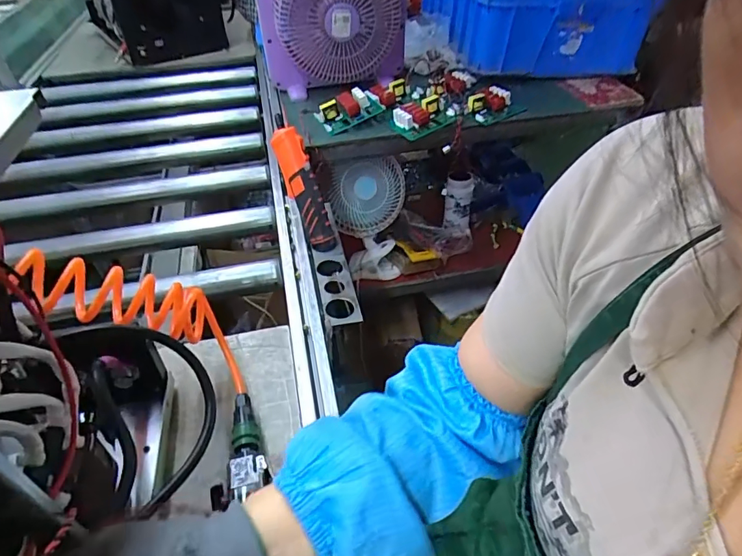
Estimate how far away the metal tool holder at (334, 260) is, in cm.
73.0
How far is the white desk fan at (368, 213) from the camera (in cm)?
115.4
